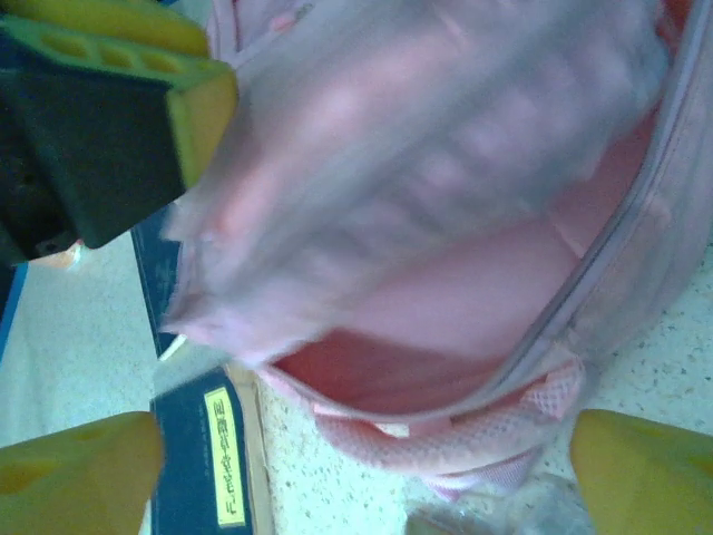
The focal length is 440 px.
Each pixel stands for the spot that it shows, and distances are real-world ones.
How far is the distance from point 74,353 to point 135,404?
15.2 cm

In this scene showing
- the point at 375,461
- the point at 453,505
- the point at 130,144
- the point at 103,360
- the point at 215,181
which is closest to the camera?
the point at 130,144

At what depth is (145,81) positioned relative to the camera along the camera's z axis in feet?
0.37

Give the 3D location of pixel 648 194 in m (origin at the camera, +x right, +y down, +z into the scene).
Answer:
(0.115, -0.031, 0.171)

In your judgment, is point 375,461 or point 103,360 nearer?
point 375,461

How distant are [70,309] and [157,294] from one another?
20.0 centimetres

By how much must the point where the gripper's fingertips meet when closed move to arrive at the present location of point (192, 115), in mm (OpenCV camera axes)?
(-48, -79, 29)

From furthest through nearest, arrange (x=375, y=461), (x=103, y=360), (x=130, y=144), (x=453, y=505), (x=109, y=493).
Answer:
(x=103, y=360), (x=453, y=505), (x=375, y=461), (x=130, y=144), (x=109, y=493)

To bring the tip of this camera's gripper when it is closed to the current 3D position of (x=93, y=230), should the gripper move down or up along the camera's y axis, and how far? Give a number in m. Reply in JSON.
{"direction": "up", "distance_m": 0.047}

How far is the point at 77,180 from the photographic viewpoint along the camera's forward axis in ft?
0.38

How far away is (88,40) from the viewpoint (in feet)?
0.38

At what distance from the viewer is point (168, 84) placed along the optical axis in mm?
118

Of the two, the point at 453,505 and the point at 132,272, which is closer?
the point at 453,505

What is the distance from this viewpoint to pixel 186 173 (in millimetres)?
133

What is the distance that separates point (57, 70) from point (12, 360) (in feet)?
2.17

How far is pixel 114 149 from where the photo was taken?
11.5cm

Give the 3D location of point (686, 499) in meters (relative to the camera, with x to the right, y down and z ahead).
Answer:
(0.047, 0.033, 0.062)

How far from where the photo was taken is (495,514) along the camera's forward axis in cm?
22.2

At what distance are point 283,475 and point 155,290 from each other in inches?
8.89

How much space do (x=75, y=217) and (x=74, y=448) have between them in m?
0.08

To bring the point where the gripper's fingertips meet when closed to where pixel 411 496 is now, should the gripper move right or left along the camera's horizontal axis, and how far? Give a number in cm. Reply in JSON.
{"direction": "right", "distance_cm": 2.9}

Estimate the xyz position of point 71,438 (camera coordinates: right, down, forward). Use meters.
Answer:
(-0.052, 0.030, 0.078)

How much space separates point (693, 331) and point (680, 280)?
0.079 ft

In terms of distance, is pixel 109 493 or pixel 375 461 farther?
pixel 375 461

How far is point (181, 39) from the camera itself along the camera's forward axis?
0.495 feet

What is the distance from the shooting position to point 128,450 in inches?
3.26

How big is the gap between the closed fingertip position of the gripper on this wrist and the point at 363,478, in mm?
197
